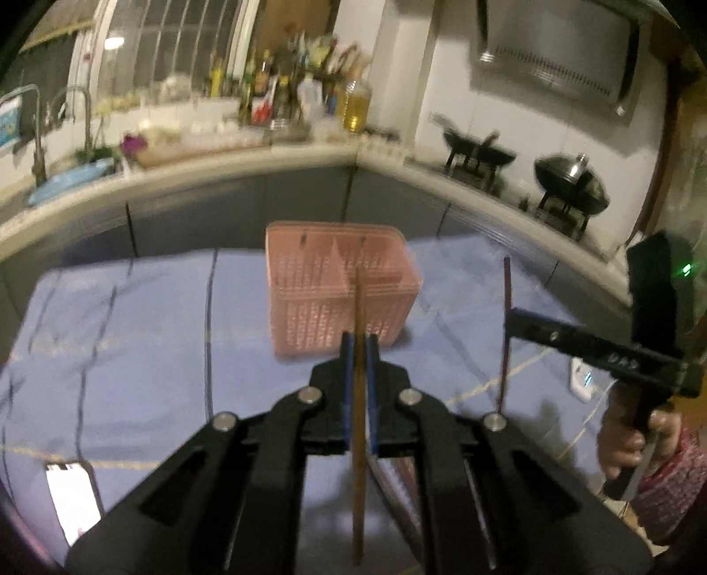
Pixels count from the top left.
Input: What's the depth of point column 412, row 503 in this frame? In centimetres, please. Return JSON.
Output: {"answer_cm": 19.0}
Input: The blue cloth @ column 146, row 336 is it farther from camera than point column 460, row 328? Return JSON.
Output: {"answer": false}
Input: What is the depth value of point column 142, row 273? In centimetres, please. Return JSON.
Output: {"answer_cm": 33.0}
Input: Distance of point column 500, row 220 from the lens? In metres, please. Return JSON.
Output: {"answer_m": 0.675}
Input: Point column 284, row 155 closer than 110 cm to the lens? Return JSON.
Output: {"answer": true}
